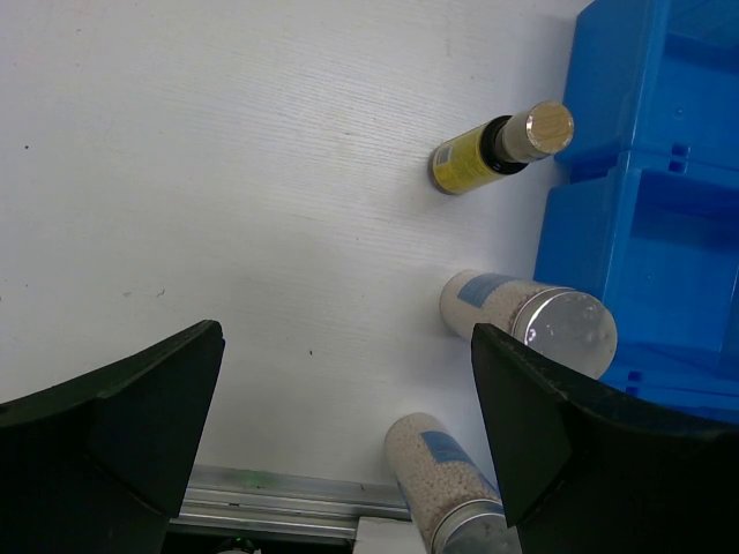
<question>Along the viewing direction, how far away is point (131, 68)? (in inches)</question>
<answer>~13.5 in.</answer>
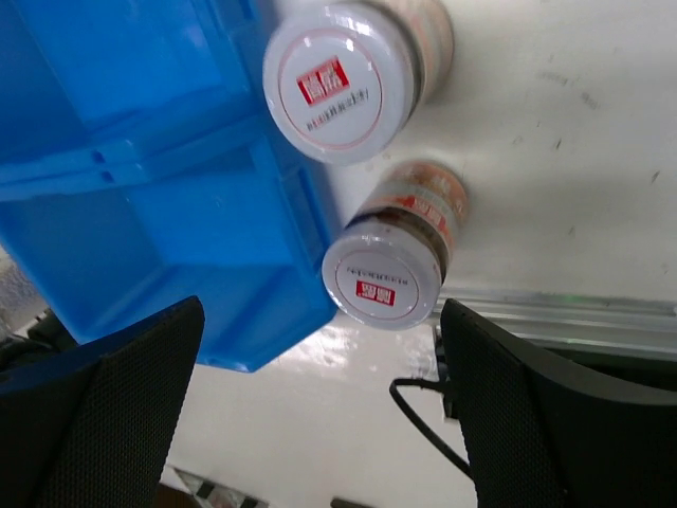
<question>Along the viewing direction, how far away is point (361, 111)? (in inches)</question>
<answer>~6.4 in.</answer>
